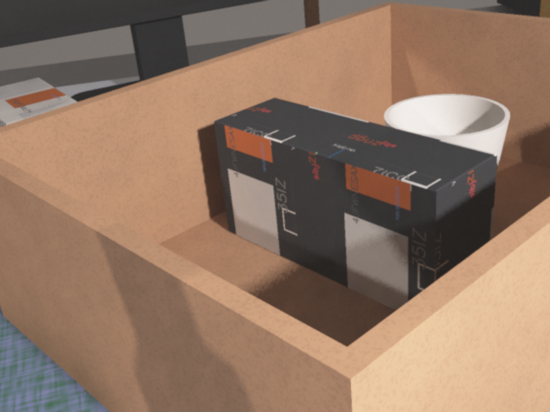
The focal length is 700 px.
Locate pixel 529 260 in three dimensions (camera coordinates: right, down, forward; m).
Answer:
(0.094, 0.020, 0.257)

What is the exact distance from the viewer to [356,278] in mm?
428

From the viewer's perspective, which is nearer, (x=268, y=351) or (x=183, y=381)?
(x=268, y=351)

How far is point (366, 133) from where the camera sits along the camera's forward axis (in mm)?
431

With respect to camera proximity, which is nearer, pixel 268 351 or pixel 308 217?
pixel 268 351

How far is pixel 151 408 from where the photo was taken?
316 millimetres

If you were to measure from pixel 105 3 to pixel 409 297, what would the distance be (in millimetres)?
499

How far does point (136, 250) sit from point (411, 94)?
42.7 cm

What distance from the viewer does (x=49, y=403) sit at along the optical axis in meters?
0.372

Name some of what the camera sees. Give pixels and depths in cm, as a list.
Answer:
- box (354, 196): 40.1 cm

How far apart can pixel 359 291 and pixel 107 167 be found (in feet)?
0.601

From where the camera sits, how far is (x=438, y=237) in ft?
1.211

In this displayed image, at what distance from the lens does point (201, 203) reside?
0.527 m

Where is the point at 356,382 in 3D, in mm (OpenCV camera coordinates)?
(23, 50, 196)

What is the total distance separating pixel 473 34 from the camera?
568mm

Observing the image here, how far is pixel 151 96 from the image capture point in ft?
1.538

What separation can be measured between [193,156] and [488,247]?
298 millimetres

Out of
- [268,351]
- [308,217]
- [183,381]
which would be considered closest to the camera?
[268,351]
